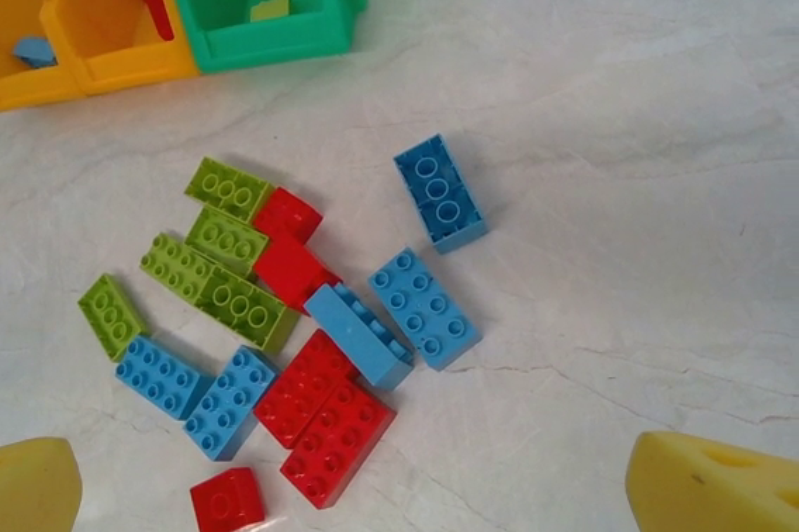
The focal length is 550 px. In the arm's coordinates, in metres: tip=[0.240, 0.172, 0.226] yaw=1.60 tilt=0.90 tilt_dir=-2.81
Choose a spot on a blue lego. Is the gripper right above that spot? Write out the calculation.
Blue lego: pixel (450, 214)
Going straight down, the gripper lands at: (502, 471)
Gap right in the image: about -0.011 m
Gap up in the image: about 0.138 m
Image right, in the arm's axes = (cos(yaw), sin(yaw)) = (cos(1.60), sin(1.60)) = (-0.029, 1.000)
Image up, in the arm's axes = (-sin(yaw), cos(yaw)) = (-1.000, -0.029)
Move = gap right * image right + gap up * image up = -0.011 * (-0.029, 1.000) + 0.138 * (-1.000, -0.029) = (-0.138, -0.015) m
Target = tip + move = (0.240, 0.172) + (-0.138, -0.015) = (0.102, 0.157) m
Distance to move = sqrt((-0.138)^2 + (-0.015)^2) = 0.139 m
Lined up (within 0.02 m)? 0.139 >= 0.02, so no
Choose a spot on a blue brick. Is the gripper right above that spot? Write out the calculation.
Blue brick: pixel (415, 299)
Going straight down, the gripper lands at: (502, 471)
Gap right in the image: about -0.034 m
Gap up in the image: about 0.089 m
Image right, in the arm's axes = (cos(yaw), sin(yaw)) = (cos(1.60), sin(1.60)) = (-0.029, 1.000)
Image up, in the arm's axes = (-sin(yaw), cos(yaw)) = (-1.000, -0.029)
Move = gap right * image right + gap up * image up = -0.034 * (-0.029, 1.000) + 0.089 * (-1.000, -0.029) = (-0.088, -0.037) m
Target = tip + move = (0.240, 0.172) + (-0.088, -0.037) = (0.152, 0.135) m
Distance to move = sqrt((-0.088)^2 + (-0.037)^2) = 0.095 m
Lined up (within 0.02 m)? 0.095 >= 0.02, so no
